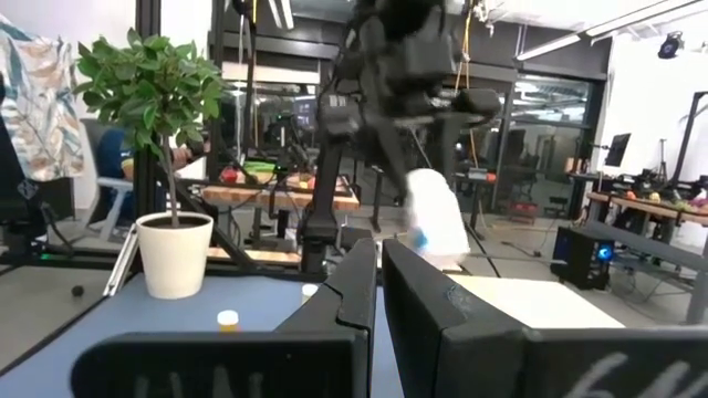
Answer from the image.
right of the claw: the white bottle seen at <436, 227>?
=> yep
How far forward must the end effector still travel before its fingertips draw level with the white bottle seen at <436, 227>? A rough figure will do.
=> 7 in
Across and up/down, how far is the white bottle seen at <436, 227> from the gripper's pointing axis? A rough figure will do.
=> 2 in right, then 3 in down
